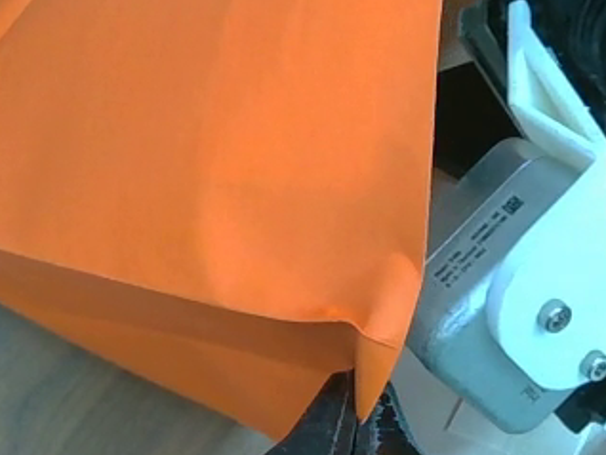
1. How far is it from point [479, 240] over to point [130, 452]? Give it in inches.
11 in
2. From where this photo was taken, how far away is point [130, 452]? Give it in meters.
0.36 m
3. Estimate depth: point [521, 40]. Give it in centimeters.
14 cm
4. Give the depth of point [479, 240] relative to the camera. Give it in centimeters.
13 cm
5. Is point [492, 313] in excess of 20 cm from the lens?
no
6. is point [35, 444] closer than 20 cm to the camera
no
